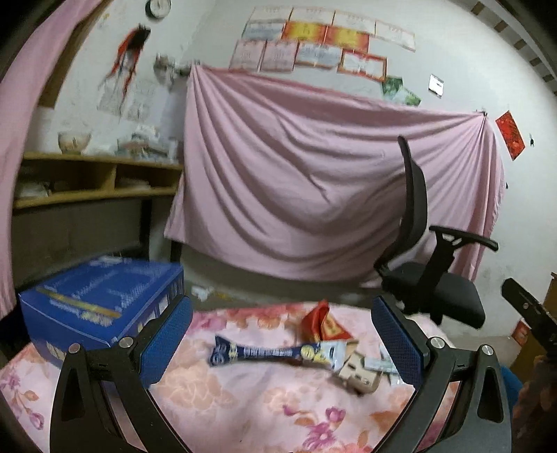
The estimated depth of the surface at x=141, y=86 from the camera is 823 millimeters.
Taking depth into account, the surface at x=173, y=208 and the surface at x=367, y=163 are 1025 millimeters apart.
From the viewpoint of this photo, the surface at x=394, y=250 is 632 millimeters away.
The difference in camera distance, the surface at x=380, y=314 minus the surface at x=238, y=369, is -94 millimeters.
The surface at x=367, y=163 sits 933 millimeters from the camera.
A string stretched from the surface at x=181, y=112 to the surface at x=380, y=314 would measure 1424 millimeters.
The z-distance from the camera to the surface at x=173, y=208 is 1050 millimeters.
